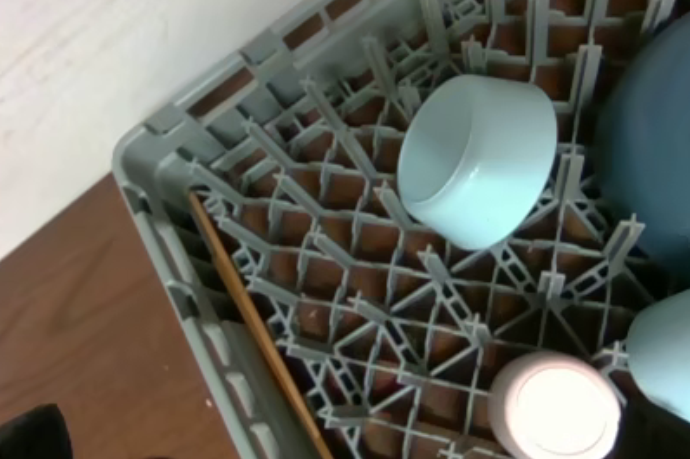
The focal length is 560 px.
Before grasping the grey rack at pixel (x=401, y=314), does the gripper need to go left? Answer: Nope
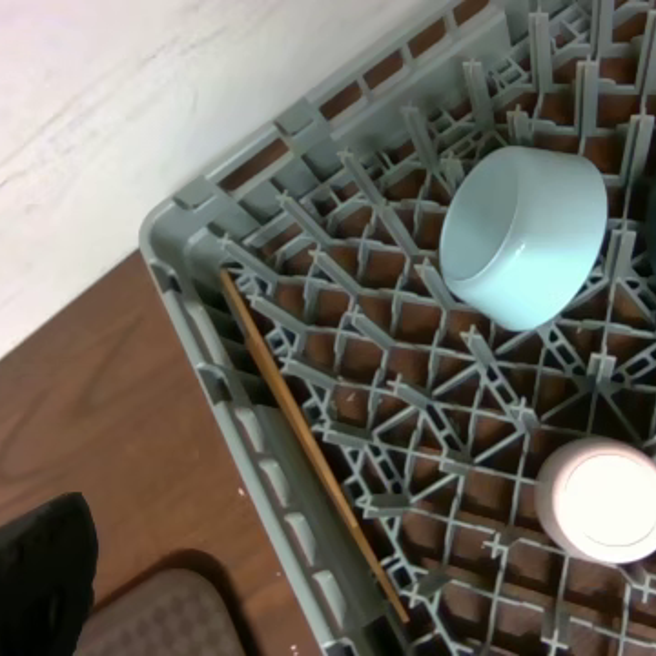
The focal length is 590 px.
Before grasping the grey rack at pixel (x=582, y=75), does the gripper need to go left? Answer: Nope
